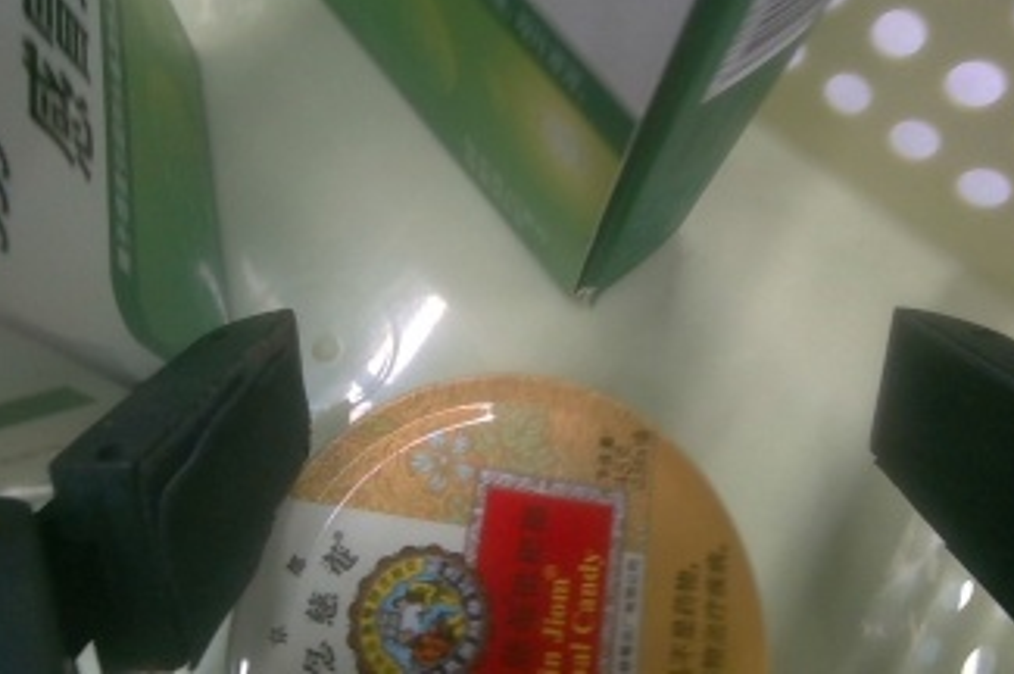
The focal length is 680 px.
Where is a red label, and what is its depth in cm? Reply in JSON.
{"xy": [544, 541], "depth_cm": 9.1}
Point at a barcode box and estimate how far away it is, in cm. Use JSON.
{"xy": [581, 45], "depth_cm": 7.5}
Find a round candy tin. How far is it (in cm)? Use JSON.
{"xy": [503, 541], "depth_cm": 9.0}
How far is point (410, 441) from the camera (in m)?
0.093
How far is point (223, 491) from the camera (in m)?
0.066
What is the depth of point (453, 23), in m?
0.099
